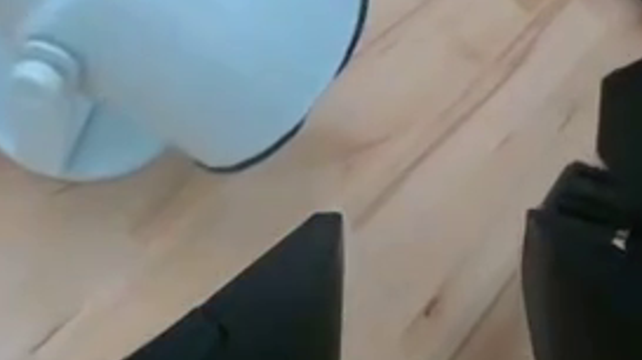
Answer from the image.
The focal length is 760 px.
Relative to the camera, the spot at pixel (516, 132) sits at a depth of 460 millimetres.
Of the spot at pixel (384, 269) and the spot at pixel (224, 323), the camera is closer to the spot at pixel (224, 323).
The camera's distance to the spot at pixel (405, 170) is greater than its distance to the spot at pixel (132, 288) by 75 millimetres.
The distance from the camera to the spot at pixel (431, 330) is 387 millimetres.
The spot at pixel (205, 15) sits 255 millimetres from the camera.
